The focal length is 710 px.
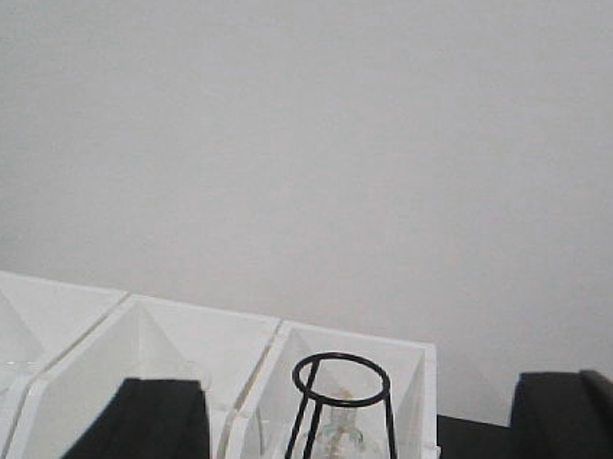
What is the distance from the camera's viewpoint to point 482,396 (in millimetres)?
769

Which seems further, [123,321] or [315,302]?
[315,302]

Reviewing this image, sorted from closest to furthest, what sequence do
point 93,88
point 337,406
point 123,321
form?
point 337,406 → point 123,321 → point 93,88

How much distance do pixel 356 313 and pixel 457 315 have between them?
10.8cm

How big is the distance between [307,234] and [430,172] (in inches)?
5.71

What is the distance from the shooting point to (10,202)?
80.9 centimetres

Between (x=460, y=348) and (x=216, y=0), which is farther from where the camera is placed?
(x=460, y=348)

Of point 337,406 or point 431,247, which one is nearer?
point 337,406

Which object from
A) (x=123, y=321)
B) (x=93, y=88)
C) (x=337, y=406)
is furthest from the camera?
(x=93, y=88)

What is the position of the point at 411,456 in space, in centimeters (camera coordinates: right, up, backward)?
(8.8, -19.1, -59.3)

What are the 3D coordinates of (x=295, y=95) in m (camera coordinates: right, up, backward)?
(-0.010, 0.133, -0.714)

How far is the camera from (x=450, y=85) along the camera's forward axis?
0.682 meters

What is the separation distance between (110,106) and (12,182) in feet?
0.478

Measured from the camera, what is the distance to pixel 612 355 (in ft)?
2.387

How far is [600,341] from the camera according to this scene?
726 mm

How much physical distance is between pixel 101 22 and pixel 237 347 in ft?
1.149

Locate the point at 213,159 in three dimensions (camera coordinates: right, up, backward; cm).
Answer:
(-9.6, 7.2, -75.0)

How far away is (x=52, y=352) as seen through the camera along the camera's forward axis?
24.57 inches

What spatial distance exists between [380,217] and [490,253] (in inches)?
4.67

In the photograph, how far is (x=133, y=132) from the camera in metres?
0.758

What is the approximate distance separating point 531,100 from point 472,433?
13.97 inches

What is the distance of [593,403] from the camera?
0.099m

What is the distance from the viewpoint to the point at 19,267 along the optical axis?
2.729 feet
